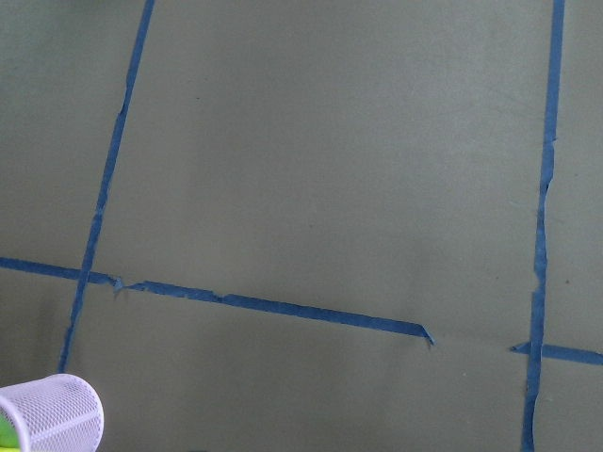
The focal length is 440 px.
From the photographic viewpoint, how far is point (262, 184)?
0.40 metres

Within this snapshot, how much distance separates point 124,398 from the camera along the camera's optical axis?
14.94 inches

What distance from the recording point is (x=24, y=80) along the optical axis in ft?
1.49

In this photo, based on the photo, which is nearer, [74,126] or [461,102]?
[461,102]

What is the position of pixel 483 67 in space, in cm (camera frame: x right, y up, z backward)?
(16.7, 14.5, -40.1)

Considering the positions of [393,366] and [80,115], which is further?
[80,115]

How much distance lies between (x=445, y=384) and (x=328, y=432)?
0.337ft

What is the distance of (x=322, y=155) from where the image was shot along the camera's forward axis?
40.2cm

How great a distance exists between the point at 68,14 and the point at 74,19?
0.41 inches

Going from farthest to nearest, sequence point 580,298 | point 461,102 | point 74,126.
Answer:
point 74,126 > point 461,102 > point 580,298

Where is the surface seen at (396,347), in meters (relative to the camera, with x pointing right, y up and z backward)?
(0.078, -0.103, -0.363)

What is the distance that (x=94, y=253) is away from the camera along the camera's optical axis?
40.9 cm

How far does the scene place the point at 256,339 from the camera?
1.236 feet

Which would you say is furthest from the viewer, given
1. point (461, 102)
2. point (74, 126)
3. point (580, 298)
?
point (74, 126)

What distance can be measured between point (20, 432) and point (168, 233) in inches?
7.35

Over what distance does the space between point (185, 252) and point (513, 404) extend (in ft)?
0.99

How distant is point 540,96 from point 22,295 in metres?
0.51

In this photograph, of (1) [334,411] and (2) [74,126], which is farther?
(2) [74,126]

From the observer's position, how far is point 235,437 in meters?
0.36

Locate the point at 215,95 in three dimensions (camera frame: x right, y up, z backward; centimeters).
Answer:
(-8.5, 12.6, -42.6)

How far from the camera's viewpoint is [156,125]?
1.401ft

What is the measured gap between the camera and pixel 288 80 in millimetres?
421

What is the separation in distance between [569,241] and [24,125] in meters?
0.53
